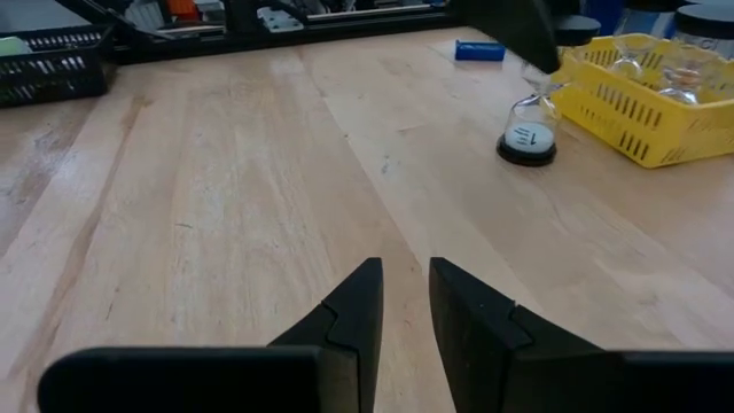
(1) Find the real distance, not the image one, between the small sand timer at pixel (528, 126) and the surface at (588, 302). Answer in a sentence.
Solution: The straight-line distance between the small sand timer at pixel (528, 126) and the surface at (588, 302) is 143mm.
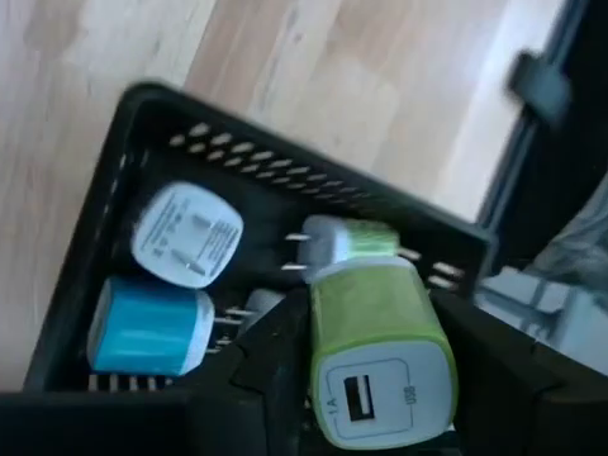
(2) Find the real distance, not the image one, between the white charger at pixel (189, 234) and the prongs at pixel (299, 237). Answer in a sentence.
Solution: The straight-line distance between the white charger at pixel (189, 234) and the prongs at pixel (299, 237) is 60mm.
